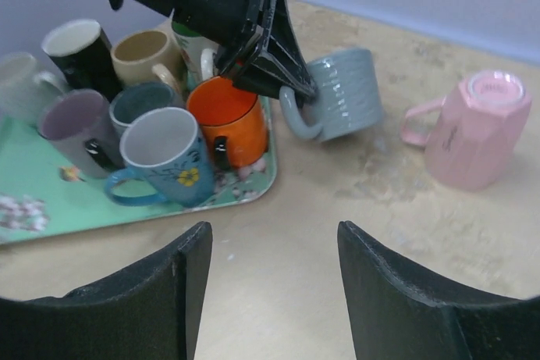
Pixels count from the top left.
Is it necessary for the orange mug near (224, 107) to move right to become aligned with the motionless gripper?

yep

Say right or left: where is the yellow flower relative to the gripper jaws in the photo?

left

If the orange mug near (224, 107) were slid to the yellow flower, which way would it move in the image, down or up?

down

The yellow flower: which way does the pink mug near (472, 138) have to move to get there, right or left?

left

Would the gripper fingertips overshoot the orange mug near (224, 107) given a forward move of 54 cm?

yep

